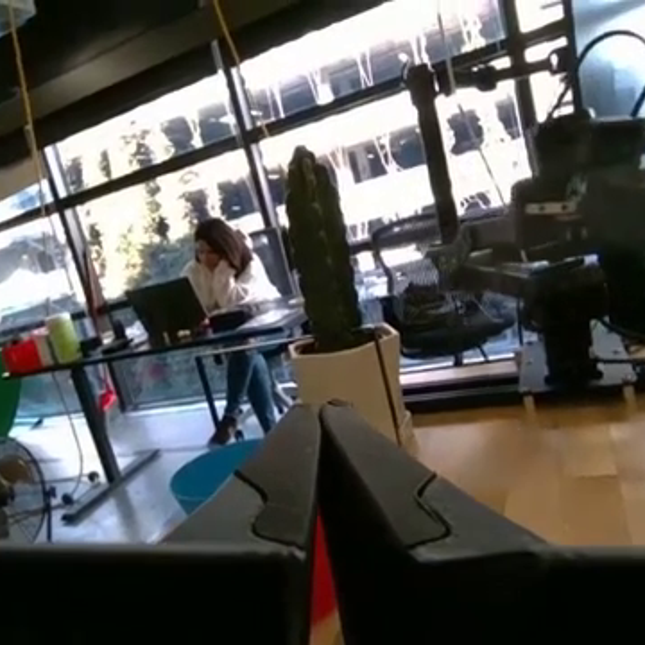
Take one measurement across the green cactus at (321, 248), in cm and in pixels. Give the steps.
Real size ≈ 6.2 cm
Opposite edges: (293, 254), (345, 244)
Size in pixels = √((345 − 293)² + (254 − 244)²) = 53 px
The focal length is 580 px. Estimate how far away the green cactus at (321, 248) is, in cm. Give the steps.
Distance from the camera = focal length × real size / size in pixels = 580 × 6.2 / 53 = 67.8 cm
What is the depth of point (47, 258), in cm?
403.6
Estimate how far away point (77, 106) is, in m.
3.64
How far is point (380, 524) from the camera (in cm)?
6.5
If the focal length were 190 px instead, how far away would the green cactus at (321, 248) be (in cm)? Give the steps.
Distance from the camera = focal length × real size / size in pixels = 190 × 6.2 / 53 = 22.2 cm
